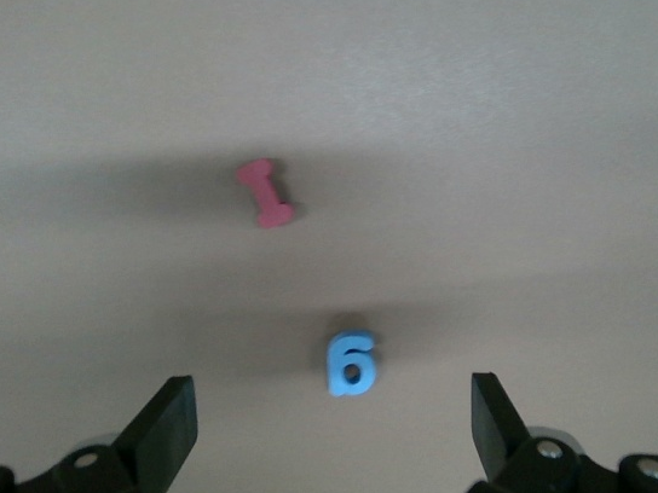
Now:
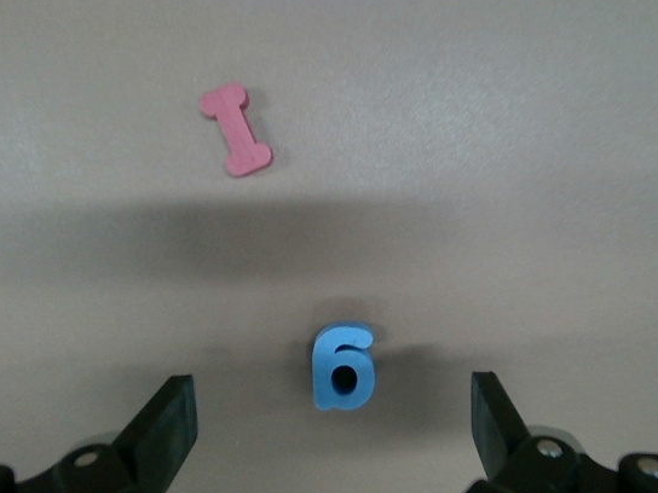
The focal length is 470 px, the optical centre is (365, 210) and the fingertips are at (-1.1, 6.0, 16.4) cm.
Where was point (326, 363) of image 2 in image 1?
[337, 363]
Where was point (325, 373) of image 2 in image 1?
[337, 370]
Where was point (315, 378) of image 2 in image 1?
[328, 374]
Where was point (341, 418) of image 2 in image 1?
[350, 400]
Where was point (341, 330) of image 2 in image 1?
[349, 338]
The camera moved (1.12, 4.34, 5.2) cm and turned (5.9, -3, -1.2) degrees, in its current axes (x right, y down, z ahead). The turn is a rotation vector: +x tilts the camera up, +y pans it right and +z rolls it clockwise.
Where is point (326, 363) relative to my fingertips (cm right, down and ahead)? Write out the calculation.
In image 1: (337, 363)
Lens distortion: small
Without the rotation = (337, 363) rotated by (-5.9, 3, 1.2) degrees = (357, 418)
Shift in y = 418 - 363 = 55 px
Pixels from centre = 418 - 210 = 208 px
Depth = (focal length * move down - pixels from centre * move ahead) / shift = (470 * 4.34 - 208 * 5.2) / 55 = (2039.8 - 1081.6) / 55 = 958.2 / 55 = 17.4 cm
Right of the camera = (x - centre x) * depth / focal length = (326 - 365) * 17.4 / 470 = -1.4 cm
Down from the camera = (y - centre y) * depth / focal length = (363 - 210) * 17.4 / 470 = 5.7 cm
Offset = (right, down, depth) - fingertips = (-1.4, 5.7, 17.4) - (-1.1, 6.0, 16.4) = (-0.3, -0.3, 1.0) cm
Between the fingers? maybe
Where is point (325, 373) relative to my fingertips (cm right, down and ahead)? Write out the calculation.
In image 1: (337, 370)
Lens distortion: small
Without the rotation = (337, 370) rotated by (-5.9, 3, 1.2) degrees = (357, 425)
Shift in y = 425 - 373 = 52 px
Pixels from centre = 425 - 210 = 215 px
Depth = (focal length * move down - pixels from centre * move ahead) / shift = (470 * 4.34 - 215 * 5.2) / 52 = (2039.8 - 1118) / 52 = 921.8 / 52 = 17.7 cm
Right of the camera = (x - centre x) * depth / focal length = (325 - 365) * 17.7 / 470 = -1.5 cm
Down from the camera = (y - centre y) * depth / focal length = (373 - 210) * 17.7 / 470 = 6.1 cm
Offset = (right, down, depth) - fingertips = (-1.5, 6.1, 17.7) - (-1.1, 6.0, 16.4) = (-0.4, 0.1, 1.3) cm
Between the fingers? maybe
